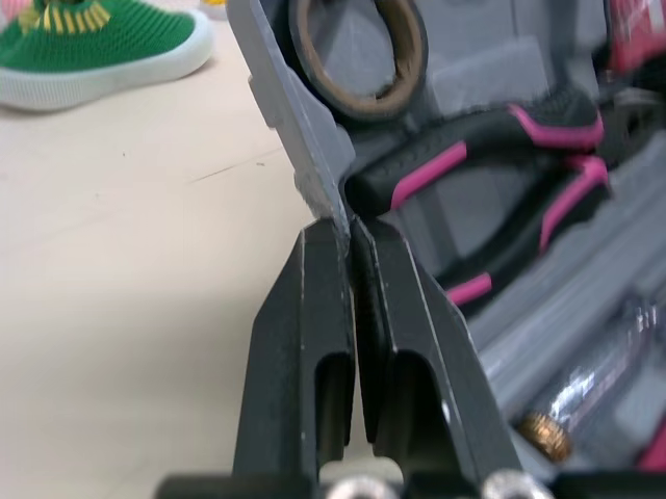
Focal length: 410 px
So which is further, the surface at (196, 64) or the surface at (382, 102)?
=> the surface at (196, 64)
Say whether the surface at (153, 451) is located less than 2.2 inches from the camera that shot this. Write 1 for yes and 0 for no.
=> 0
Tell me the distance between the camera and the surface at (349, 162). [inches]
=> 4.1 inches
